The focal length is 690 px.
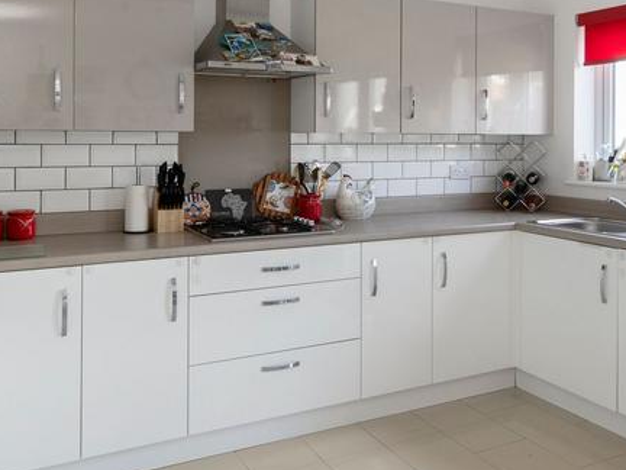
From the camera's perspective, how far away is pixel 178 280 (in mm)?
2961

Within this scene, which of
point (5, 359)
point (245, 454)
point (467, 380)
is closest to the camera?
point (5, 359)

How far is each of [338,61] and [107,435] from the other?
2029 mm

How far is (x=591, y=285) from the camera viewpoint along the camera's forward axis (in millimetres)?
3281

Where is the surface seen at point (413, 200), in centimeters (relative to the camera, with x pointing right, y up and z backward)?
(62, 22, -418)

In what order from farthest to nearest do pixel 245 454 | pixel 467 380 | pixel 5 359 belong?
pixel 467 380, pixel 245 454, pixel 5 359

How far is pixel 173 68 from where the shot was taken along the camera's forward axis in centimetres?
314

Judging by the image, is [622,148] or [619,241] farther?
[622,148]

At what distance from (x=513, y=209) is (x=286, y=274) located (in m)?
1.84

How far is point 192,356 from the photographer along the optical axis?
3.03 meters

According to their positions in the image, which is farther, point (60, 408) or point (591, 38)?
point (591, 38)

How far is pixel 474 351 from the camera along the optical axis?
146 inches

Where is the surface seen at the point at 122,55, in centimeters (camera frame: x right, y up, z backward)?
(-85, 81, -303)

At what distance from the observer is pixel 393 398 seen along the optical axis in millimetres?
3599

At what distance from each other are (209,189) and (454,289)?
137cm

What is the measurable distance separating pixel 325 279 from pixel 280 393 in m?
0.54

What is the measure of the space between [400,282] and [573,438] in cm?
105

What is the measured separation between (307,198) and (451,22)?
1307mm

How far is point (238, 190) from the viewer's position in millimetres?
3696

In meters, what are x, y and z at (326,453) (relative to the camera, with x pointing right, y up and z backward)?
(0.07, -0.94, -3.20)

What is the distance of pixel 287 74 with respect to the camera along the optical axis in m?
3.59

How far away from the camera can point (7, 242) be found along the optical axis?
3.04m
